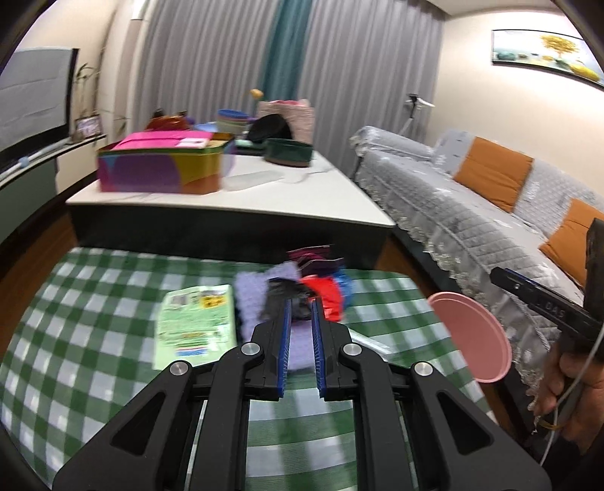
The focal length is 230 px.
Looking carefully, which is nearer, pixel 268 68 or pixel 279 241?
pixel 279 241

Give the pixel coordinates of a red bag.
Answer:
[325, 293]

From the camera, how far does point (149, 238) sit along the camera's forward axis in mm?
318

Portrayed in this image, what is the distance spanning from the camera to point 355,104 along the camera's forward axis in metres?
1.88

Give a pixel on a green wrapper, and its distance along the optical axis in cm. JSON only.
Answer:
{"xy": [194, 325], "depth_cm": 23.4}

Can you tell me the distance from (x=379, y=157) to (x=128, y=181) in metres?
1.46

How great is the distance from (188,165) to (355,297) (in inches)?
13.04

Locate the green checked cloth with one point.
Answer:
(94, 340)

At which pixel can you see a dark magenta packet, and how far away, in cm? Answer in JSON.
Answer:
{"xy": [313, 259], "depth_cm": 34.1}

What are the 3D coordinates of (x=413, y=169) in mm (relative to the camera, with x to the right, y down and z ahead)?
(641, -444, 1182)

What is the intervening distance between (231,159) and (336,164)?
6.279ft

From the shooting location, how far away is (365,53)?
158.2 cm

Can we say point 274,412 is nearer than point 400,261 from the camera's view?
Yes

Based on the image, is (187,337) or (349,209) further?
(349,209)

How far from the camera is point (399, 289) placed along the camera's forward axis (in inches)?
15.33

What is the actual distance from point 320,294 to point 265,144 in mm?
466

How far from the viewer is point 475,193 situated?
112.0cm

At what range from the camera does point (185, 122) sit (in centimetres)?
40.5

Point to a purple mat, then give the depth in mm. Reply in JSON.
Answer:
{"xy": [253, 298], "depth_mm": 262}

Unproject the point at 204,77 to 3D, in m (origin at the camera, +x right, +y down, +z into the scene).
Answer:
(-0.866, -1.493, 1.515)

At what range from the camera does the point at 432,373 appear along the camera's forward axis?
60 millimetres

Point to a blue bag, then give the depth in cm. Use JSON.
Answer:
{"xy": [344, 283], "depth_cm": 33.6}

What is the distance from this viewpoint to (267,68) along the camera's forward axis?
5.111 feet
